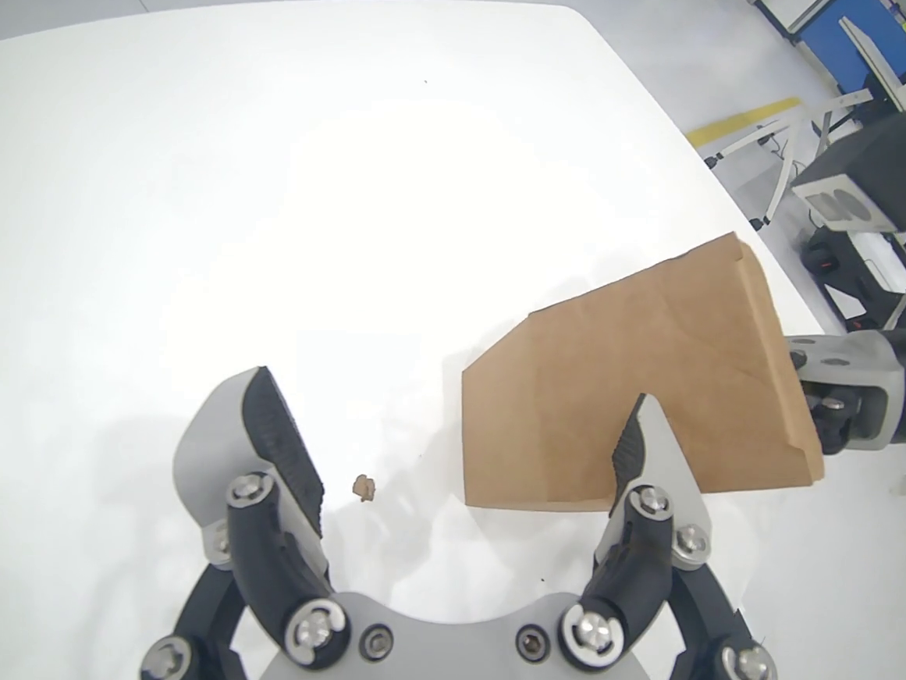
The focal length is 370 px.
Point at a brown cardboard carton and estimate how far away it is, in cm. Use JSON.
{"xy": [691, 329], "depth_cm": 12.7}
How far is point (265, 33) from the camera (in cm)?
25.6
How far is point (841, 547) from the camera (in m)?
1.386
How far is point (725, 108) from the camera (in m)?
2.256
